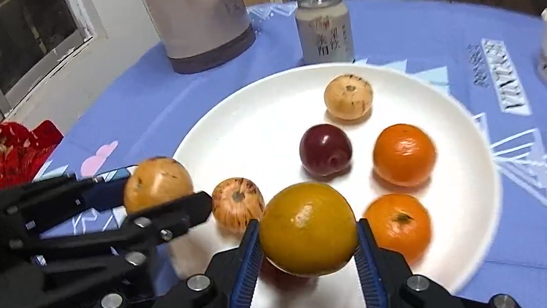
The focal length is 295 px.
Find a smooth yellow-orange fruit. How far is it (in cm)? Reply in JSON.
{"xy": [309, 228], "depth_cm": 9.7}
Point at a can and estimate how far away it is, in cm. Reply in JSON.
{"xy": [325, 34], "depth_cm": 31.2}
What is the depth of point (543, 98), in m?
0.26
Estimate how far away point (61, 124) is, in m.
0.95
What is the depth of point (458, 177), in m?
0.20
